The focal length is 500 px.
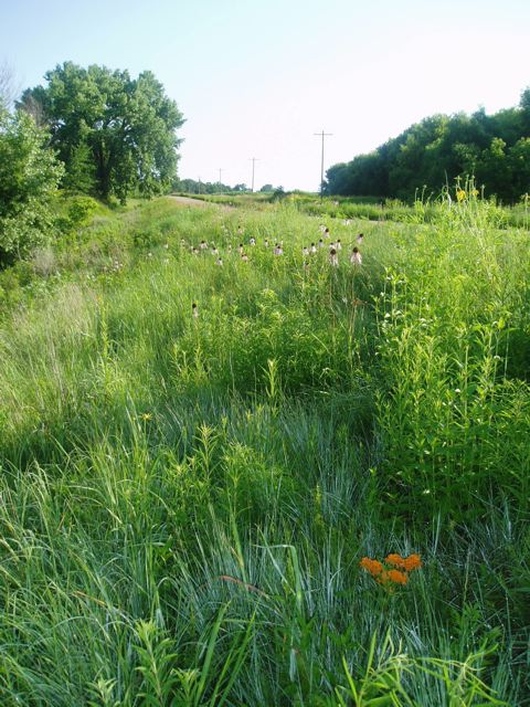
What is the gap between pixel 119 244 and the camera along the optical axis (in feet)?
39.6

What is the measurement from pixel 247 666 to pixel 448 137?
36953 mm

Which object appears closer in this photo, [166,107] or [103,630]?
[103,630]

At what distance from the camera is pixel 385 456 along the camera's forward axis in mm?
2240

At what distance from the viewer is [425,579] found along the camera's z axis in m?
1.56

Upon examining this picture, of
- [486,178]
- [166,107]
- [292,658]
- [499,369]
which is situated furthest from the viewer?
[166,107]

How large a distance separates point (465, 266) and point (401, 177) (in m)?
36.7

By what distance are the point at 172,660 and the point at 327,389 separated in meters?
2.00

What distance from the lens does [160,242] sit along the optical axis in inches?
465

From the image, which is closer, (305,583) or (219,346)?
(305,583)

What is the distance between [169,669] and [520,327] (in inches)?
105

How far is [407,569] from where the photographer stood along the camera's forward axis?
4.33 ft

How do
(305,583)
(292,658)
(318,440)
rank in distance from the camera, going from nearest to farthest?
(292,658) → (305,583) → (318,440)

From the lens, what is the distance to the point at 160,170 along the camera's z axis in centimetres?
4353

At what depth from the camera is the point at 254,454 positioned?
2125mm

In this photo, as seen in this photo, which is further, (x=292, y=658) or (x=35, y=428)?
(x=35, y=428)

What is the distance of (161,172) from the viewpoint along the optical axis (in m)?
43.7

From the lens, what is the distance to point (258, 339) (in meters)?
3.44

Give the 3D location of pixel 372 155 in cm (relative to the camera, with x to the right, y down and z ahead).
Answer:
(932, -1717, 4328)

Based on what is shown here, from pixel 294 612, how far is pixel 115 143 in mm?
44970

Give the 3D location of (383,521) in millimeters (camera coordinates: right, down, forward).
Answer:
(436, 618, 1834)

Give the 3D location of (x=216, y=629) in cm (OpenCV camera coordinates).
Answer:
(-11, 63, 114)

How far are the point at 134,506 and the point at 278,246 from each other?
4971mm
